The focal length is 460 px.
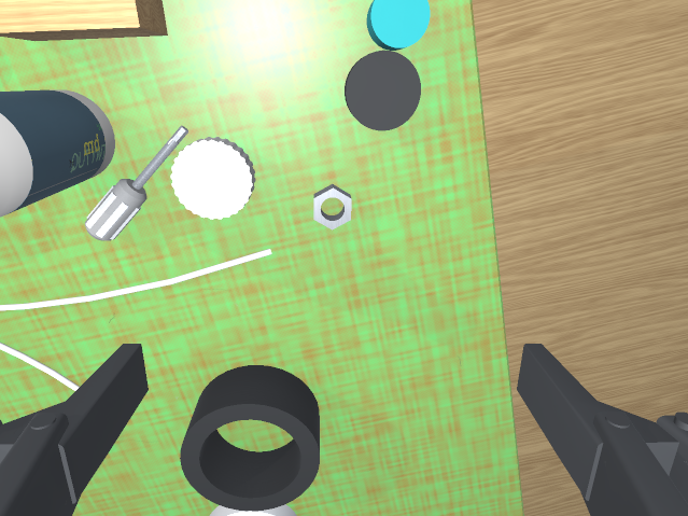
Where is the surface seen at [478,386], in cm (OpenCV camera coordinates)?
(11.4, 10.9, 39.1)

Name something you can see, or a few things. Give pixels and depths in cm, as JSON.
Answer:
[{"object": "cylinder", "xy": [397, 23], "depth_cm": 26.5}, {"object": "screwdriver", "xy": [127, 196], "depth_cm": 29.6}, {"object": "cap", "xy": [213, 178], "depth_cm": 29.9}, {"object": "nut", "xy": [338, 218], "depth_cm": 31.9}]

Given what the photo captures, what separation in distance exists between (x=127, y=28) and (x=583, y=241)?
1251 mm

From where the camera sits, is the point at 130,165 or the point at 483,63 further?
the point at 483,63

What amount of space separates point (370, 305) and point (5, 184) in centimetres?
24.0

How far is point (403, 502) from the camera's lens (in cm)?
43.5

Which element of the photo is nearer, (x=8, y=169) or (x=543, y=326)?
(x=8, y=169)

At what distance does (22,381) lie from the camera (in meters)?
0.365

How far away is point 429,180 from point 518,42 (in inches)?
35.80

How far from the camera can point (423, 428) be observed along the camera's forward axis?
15.90 inches

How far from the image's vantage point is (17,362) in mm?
359

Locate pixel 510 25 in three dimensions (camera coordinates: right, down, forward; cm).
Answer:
(37.5, -52.3, 103.4)

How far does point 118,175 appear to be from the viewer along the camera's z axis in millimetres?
311

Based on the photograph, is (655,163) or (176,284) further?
(655,163)

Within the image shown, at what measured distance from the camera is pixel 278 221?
0.329 m

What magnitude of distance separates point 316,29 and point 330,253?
149mm

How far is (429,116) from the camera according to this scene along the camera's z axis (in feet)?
1.012

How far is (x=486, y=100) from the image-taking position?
1090mm
